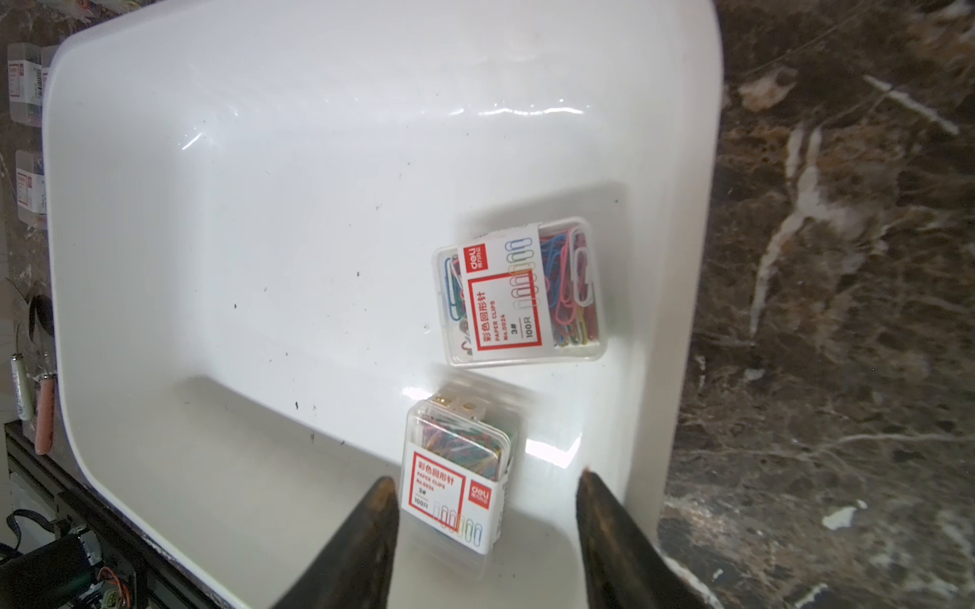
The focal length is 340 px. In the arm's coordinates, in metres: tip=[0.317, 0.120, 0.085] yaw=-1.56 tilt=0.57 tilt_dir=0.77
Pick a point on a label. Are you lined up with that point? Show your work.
Label: at (502, 277)
Where the gripper would land: (550, 409)
Gap right in the picture ≈ -0.013 m
Gap up in the picture ≈ 0.057 m
Picture right, in the arm's axes = (cos(yaw), sin(yaw)) = (cos(-1.56), sin(-1.56)) = (0.011, -1.000)
Picture up, in the arm's axes = (-sin(yaw), cos(yaw)) = (1.000, 0.011)
Move = gap right × picture right + gap up × picture up = -0.013 × (0.011, -1.000) + 0.057 × (1.000, 0.011) = (0.057, 0.014) m
Target = tip + move = (0.317, 0.120) + (0.057, 0.014) = (0.374, 0.134) m
Distance to move = √(0.057² + 0.014²) = 0.059 m
Lined up (within 0.02 m)? 0.059 ≥ 0.02, so no
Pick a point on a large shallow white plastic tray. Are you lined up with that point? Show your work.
Large shallow white plastic tray: at (275, 146)
Where the gripper would land: (550, 409)
Gap right in the picture ≈ -0.175 m
Gap up in the picture ≈ 0.134 m
Picture right, in the arm's axes = (cos(yaw), sin(yaw)) = (cos(-1.56), sin(-1.56)) = (0.011, -1.000)
Picture up, in the arm's axes = (-sin(yaw), cos(yaw)) = (1.000, 0.011)
Move = gap right × picture right + gap up × picture up = -0.175 × (0.011, -1.000) + 0.134 × (1.000, 0.011) = (0.132, 0.176) m
Target = tip + move = (0.317, 0.120) + (0.132, 0.176) = (0.449, 0.296) m
Distance to move = √(0.132² + 0.176²) = 0.220 m
Lined up (within 0.02 m)? 0.220 ≥ 0.02, so no
